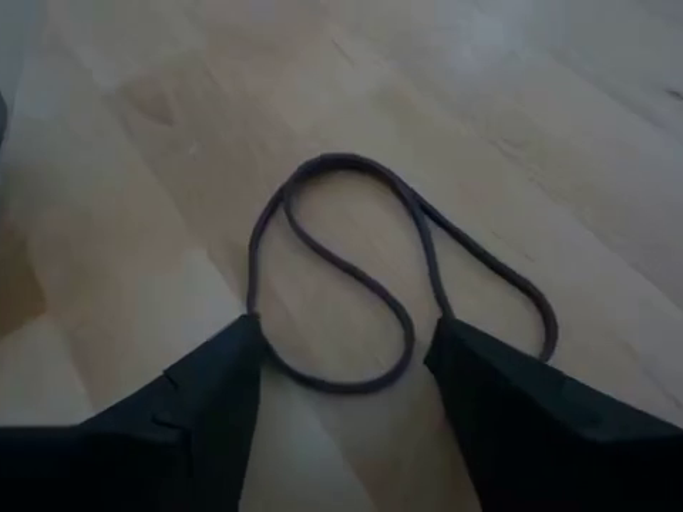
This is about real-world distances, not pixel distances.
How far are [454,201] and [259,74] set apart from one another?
0.078 m

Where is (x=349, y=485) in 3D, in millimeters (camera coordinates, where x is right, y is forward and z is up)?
(1, 96, -48)

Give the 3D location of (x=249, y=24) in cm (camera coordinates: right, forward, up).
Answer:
(-3.4, 16.6, 8.5)

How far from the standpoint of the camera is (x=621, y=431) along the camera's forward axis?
5.9 cm

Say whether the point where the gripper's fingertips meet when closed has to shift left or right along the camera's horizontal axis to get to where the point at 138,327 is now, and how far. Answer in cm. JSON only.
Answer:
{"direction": "left", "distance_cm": 5.2}

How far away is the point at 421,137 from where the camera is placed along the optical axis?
0.140 m

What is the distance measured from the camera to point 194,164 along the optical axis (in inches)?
5.37

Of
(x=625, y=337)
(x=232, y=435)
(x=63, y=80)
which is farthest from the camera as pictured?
(x=63, y=80)

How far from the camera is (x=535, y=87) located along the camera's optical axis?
14.9 centimetres

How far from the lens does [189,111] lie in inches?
5.77

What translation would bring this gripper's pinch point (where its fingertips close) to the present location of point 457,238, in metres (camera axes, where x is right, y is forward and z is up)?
(0.029, 0.014, 0.024)

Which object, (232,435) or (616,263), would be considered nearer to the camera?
(232,435)

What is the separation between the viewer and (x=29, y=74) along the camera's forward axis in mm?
157

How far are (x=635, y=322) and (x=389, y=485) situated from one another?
69 mm

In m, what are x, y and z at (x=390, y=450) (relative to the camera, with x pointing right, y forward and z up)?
(0.010, 0.100, -0.042)

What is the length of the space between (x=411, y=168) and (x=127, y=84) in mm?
101

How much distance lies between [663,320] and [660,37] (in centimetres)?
10.1

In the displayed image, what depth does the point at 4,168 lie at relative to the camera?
0.135m

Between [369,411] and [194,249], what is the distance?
0.062 metres

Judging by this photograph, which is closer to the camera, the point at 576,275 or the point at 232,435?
the point at 232,435

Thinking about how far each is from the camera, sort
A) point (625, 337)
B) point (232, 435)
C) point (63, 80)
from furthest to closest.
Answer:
point (63, 80) → point (625, 337) → point (232, 435)

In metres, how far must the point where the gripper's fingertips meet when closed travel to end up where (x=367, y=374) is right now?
0.010

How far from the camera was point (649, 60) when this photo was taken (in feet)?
0.505

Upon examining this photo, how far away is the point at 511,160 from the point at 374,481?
94mm

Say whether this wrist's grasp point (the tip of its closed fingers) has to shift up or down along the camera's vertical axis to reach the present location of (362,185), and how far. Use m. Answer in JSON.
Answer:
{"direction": "up", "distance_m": 0.039}

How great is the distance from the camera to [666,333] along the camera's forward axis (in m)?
0.112

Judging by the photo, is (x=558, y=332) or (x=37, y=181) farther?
(x=37, y=181)
